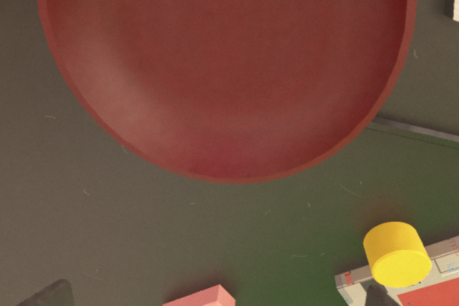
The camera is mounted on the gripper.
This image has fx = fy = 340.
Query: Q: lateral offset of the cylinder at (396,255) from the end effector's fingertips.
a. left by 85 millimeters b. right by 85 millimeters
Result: b. right by 85 millimeters
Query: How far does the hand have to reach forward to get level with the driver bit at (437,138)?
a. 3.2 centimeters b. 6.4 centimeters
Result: b. 6.4 centimeters
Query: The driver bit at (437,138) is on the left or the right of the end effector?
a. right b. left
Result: a. right
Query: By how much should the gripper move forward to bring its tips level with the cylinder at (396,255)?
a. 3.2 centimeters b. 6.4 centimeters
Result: b. 6.4 centimeters
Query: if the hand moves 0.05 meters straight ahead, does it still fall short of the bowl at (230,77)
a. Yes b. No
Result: a. Yes
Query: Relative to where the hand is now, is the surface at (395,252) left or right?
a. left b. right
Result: b. right
